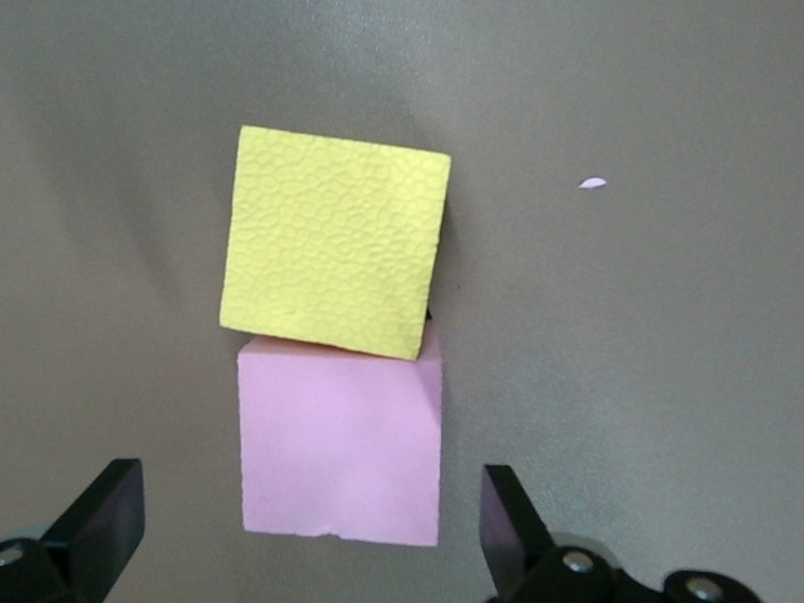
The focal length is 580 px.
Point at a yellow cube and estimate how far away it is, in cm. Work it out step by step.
Position in the image: (336, 217)
Opposite edges: (231, 227), (433, 257)
Size in the image = sqrt((433 - 231)^2 + (257 - 227)^2) = 204 px
True size ≈ 5.9 cm
Distance = focal length * true size / size in the image = 580 * 5.9 / 204 = 16.8 cm
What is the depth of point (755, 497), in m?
0.224
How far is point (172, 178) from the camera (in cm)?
23.2
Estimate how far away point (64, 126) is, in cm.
23.4
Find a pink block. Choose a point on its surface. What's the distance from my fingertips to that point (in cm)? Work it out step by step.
Where the fingertips would meet: pixel (313, 493), depth ≈ 16.4 cm
Pink block: pixel (339, 425), depth ≈ 17.6 cm
Forward = object depth - fingertip depth = 17.6 - 16.4 = 1.2 cm
Right of the fingertips ≈ 0.7 cm
Down from the fingertips ≈ -1.6 cm
Total distance = sqrt(forward^2 + right^2 + down^2) = sqrt(1.2^2 + 0.7^2 + (-1.6)^2) = 2.1 cm
